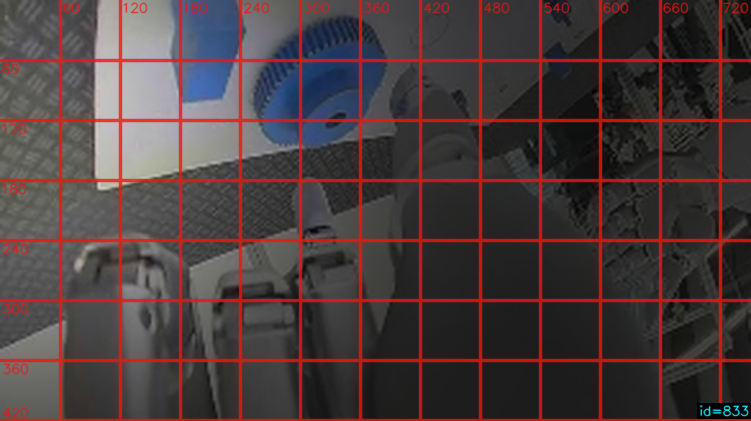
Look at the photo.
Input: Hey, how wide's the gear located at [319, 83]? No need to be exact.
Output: Approximately 56 millimetres.
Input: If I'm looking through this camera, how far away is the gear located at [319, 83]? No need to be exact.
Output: Approximately 128 millimetres.
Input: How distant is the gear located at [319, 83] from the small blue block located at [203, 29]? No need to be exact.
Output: Approximately 64 millimetres.
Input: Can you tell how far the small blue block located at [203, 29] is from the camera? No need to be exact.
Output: Approximately 65 millimetres.
